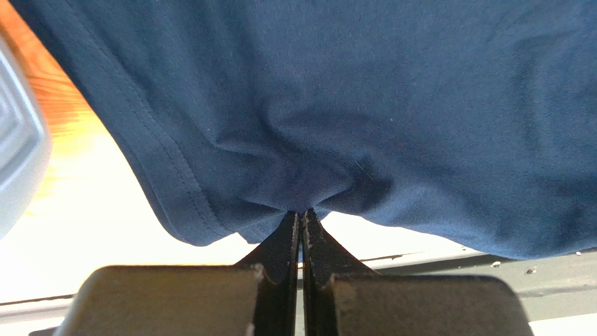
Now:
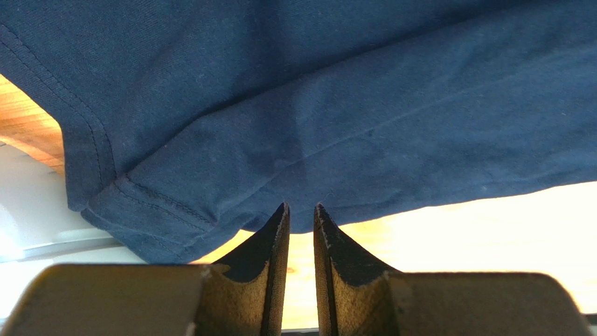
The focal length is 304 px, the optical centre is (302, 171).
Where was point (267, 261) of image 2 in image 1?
on the gripper
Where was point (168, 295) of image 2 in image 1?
on the gripper
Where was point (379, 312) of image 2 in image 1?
on the gripper
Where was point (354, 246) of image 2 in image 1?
on the gripper
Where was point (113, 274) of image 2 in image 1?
on the gripper
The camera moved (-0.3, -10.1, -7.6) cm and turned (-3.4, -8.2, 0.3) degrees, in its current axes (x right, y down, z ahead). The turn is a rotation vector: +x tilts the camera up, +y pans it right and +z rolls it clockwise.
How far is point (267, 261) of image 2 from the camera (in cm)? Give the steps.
Same point in image 1: it moves with the camera, so can't triangulate
Depth ≈ 7.9 cm
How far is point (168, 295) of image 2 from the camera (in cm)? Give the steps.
Same point in image 1: it moves with the camera, so can't triangulate
Depth ≈ 3.1 cm
